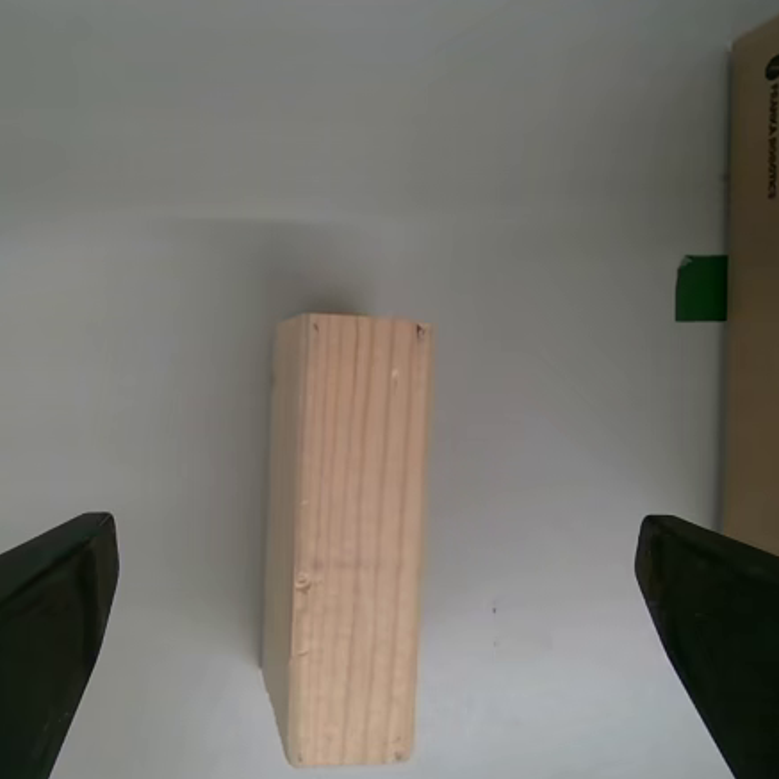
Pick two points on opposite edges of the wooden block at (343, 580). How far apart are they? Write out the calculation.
Physical size ≈ 12.2 cm
Edges: (337, 763), (354, 316)
Size in the image = sqrt((354 - 337)^2 + (763 - 316)^2) = 447 px
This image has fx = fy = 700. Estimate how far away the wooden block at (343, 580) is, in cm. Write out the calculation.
Depth = focal length * physical size / size in the image = 700 * 12.2 / 447 = 19.1 cm
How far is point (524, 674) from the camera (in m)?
0.270
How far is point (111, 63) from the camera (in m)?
0.227
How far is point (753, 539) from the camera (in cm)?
25.9
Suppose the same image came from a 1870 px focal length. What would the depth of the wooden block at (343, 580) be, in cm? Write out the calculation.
Depth = focal length * physical size / size in the image = 1870 * 12.2 / 447 = 51.0 cm
